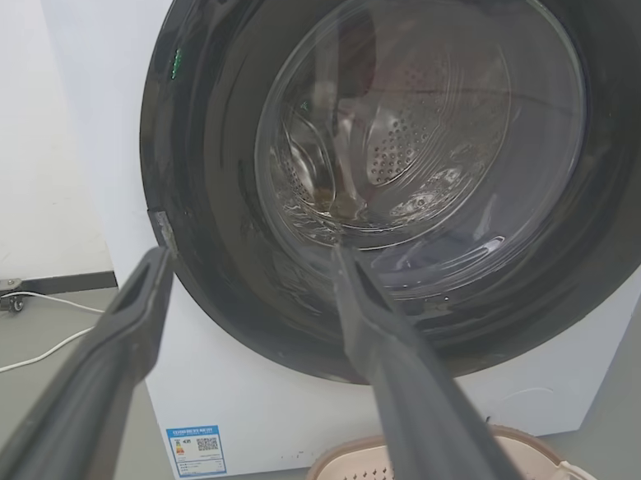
Prompt: Estimate the camera's range to the surface at (167, 200). Spell it out.
Response: thirty-four centimetres

Prompt: I want the one farther from the camera, the surface at (174, 458) or the surface at (425, 10).
Response: the surface at (174, 458)

Prompt: How far off is the surface at (231, 199) from the surface at (167, 200)? Spell it out.
Response: six centimetres

Prompt: Depth check: which is nearer the camera, the surface at (550, 280) or the surface at (2, 194)?
Response: the surface at (550, 280)

Prompt: Tell me the distance from the viewpoint to the surface at (574, 131). Spell it out.
Response: forty centimetres

Prompt: quick q: the surface at (231, 199) under 20 centimetres from the cam?
Response: no

